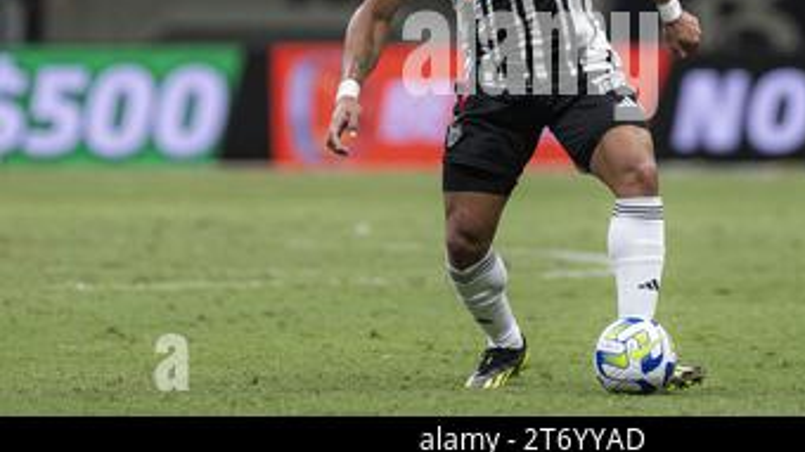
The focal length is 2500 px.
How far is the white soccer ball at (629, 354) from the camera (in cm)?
935.9
